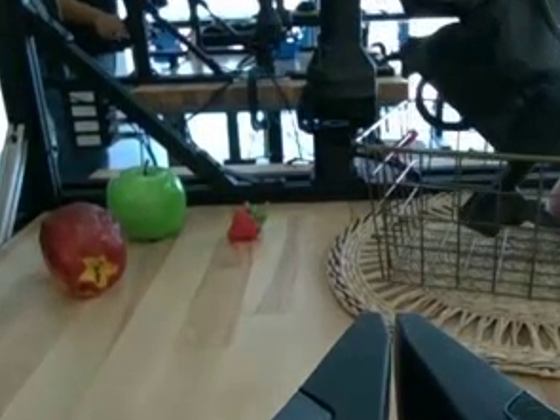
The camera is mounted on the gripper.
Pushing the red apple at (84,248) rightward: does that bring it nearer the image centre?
Yes.
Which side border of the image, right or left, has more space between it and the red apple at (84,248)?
Right.
